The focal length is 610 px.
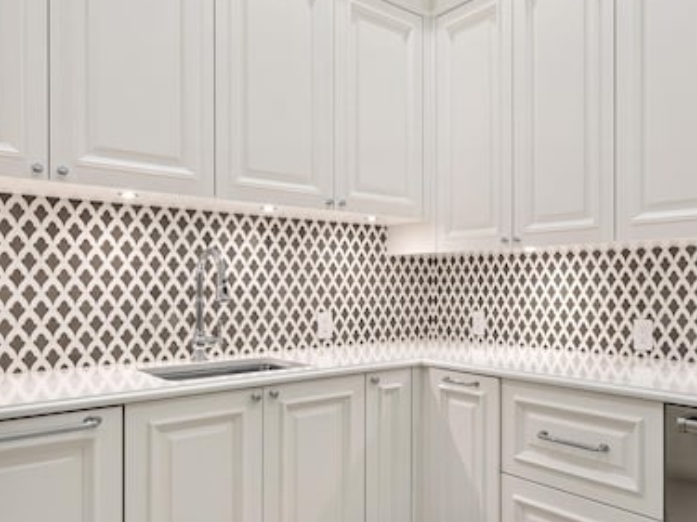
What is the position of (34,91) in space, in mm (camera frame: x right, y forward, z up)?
(-879, 1940, 474)

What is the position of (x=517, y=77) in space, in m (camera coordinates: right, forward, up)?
(0.69, 2.46, 0.74)

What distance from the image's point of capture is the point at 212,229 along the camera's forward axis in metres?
2.62

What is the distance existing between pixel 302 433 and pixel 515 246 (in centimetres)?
111

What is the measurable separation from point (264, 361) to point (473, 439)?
896 millimetres

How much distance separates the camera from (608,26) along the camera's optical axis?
2.12m

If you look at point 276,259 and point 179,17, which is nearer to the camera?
point 179,17

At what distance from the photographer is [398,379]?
241 cm

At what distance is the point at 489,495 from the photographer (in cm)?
216

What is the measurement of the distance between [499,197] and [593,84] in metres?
0.57

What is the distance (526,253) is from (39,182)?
75.6 inches

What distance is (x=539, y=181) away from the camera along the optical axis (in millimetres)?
2349

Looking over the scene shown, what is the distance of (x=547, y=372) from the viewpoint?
2.01 metres

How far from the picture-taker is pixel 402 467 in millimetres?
2409

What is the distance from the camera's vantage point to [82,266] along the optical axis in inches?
91.0

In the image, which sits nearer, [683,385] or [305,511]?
[683,385]

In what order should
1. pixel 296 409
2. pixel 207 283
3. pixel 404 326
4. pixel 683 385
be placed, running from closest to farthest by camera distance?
1. pixel 683 385
2. pixel 296 409
3. pixel 207 283
4. pixel 404 326

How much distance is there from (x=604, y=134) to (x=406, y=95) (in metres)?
0.98

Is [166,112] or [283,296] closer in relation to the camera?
[166,112]

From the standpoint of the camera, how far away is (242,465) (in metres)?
2.01

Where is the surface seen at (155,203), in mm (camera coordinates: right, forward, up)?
(-703, 2432, 206)

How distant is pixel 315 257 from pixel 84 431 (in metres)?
1.38

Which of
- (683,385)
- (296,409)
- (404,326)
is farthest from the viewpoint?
(404,326)
